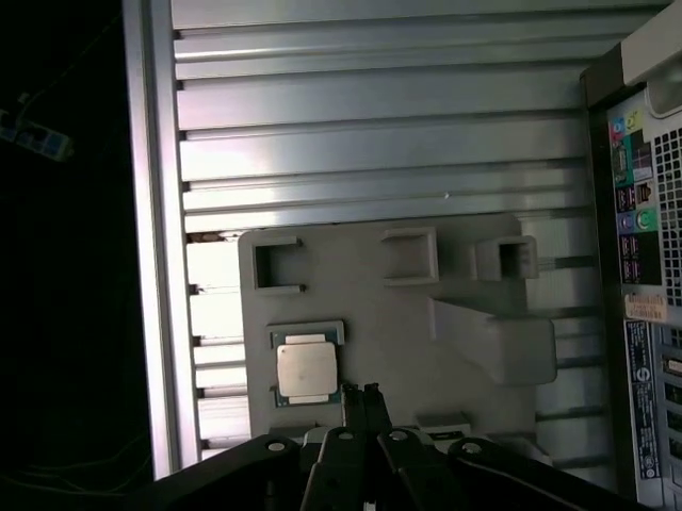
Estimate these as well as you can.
Depth of the spot at (358, 166) from the viewer (centimeters)? 32.8 cm
camera to the grey fixture plate near (405, 331) distance pls
Use centimeters. 32.1 cm
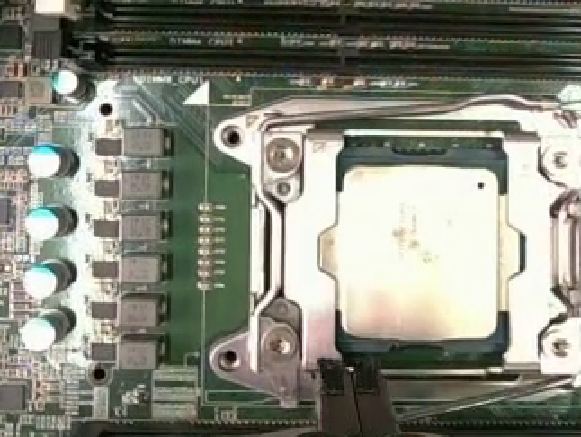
Depth of the spot at (196, 13) from the viewer (centimeters)? 18.0 cm
camera to the silver metal bracket near (279, 245) distance pls
Use centimeters. 17.9 cm
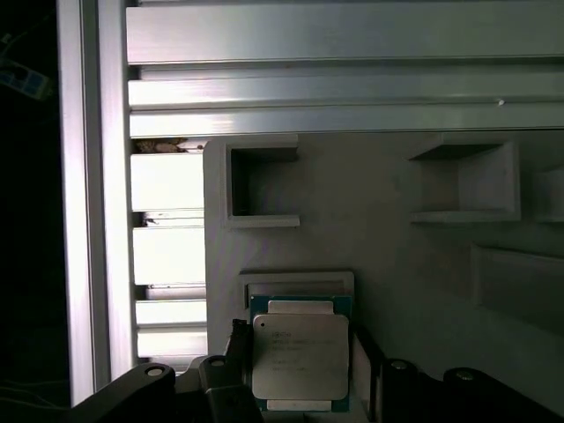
Depth of the grey fixture plate near (388, 238) from the viewer (centimeters)? 18.3 cm
camera to the cpu near (300, 357) distance pls
Use centimeters. 15.1 cm
